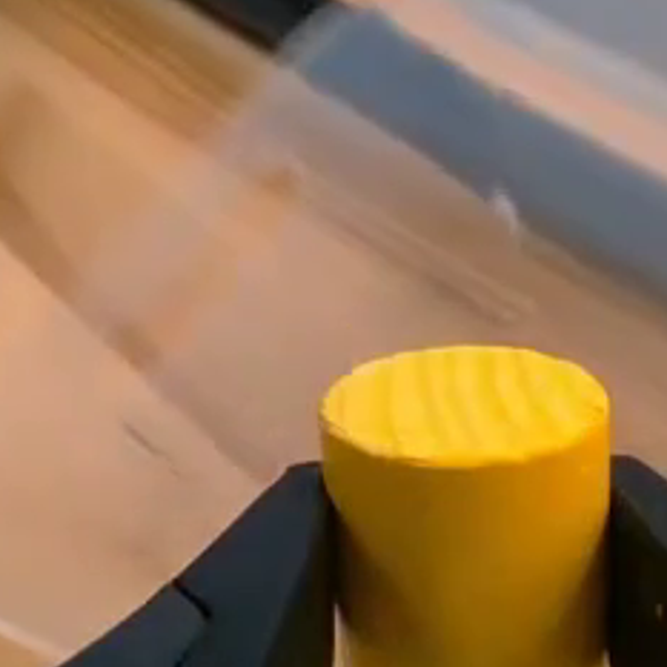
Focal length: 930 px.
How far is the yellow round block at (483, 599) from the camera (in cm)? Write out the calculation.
Actual size ~ 2.5 cm
Endpoints: (343, 601), (598, 599)
Size in pixels = sqrt((598 - 343)**2 + (601 - 599)**2) = 255 px
Distance = focal length * actual size / size in pixels = 930 * 2.5 / 255 = 9.1 cm
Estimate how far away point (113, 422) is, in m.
0.25
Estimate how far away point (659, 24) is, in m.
1.29
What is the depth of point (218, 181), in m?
0.28
